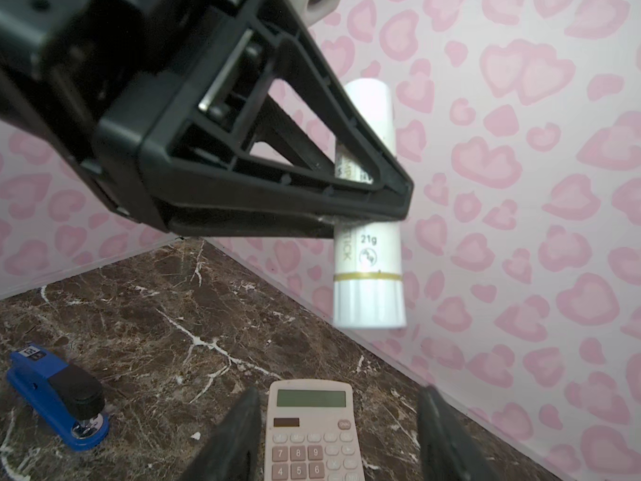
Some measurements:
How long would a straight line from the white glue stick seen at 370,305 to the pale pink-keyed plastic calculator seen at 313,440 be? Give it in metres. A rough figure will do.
around 0.39 m
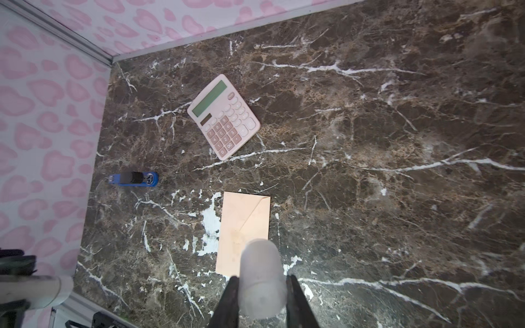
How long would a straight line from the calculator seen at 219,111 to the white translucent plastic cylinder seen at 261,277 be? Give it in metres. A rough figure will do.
around 0.38 m
